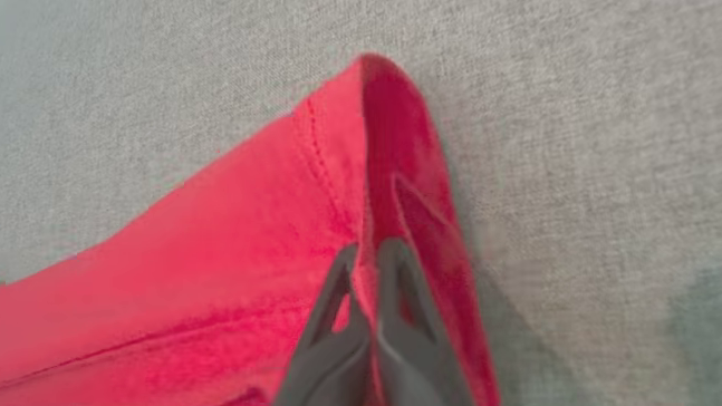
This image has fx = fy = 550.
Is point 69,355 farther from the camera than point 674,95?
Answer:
yes
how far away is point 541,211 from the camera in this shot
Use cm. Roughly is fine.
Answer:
roughly 12 cm
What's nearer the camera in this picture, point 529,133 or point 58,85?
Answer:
point 529,133
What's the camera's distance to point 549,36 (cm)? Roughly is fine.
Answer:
roughly 13 cm
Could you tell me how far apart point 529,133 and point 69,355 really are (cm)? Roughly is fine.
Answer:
roughly 15 cm
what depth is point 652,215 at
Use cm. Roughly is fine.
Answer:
roughly 11 cm
